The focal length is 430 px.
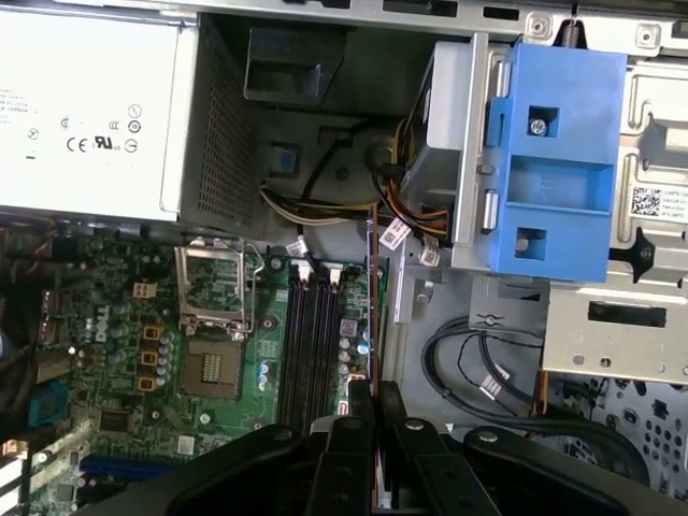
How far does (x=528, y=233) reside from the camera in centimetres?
15.3

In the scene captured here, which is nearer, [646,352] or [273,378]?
[646,352]

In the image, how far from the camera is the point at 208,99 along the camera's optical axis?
0.594 feet

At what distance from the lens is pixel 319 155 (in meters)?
0.315

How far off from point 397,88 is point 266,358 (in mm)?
200

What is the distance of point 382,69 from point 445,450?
0.172 m

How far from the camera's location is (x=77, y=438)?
30.9 centimetres

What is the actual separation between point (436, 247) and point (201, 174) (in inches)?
6.09

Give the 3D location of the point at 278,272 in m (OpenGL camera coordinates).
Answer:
(-0.047, -0.007, -0.305)

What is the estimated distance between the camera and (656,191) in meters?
0.157

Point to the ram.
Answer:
(373, 312)

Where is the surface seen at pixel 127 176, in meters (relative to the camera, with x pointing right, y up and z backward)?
(-0.084, 0.033, -0.164)

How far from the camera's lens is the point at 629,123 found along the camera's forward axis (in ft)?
0.518

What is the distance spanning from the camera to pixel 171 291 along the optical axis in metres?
0.308

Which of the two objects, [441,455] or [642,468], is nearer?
[441,455]

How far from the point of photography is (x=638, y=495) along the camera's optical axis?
0.080 metres

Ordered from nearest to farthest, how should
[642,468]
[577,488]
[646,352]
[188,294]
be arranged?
[577,488]
[646,352]
[642,468]
[188,294]

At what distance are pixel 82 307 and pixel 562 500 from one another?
12.83 inches
